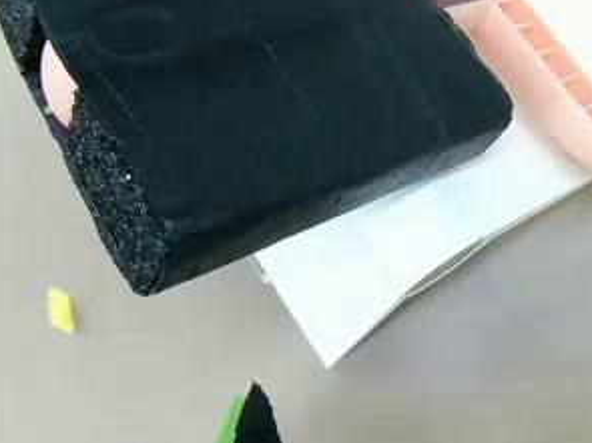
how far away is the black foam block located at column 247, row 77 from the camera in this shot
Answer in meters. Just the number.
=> 0.124
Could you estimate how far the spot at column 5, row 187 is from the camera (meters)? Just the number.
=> 0.302
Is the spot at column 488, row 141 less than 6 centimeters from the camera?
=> No.
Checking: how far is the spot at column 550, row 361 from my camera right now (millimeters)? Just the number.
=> 227
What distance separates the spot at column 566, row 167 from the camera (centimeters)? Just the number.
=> 17.8
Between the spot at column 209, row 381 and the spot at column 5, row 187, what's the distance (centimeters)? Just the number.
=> 12.5
